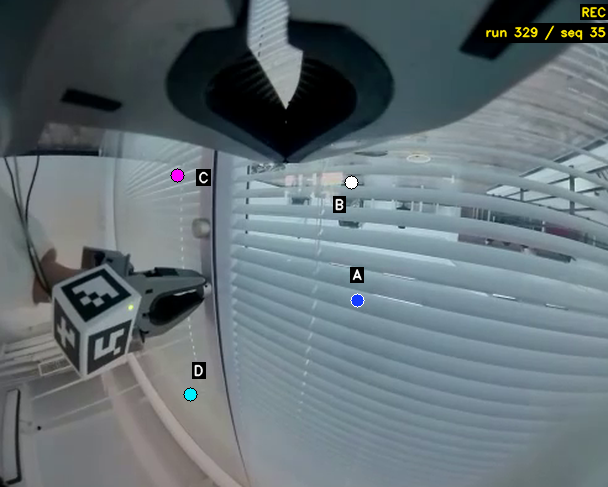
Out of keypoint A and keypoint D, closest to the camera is keypoint A.
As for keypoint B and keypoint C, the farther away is keypoint C.
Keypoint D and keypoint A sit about 80.4 cm from each other.
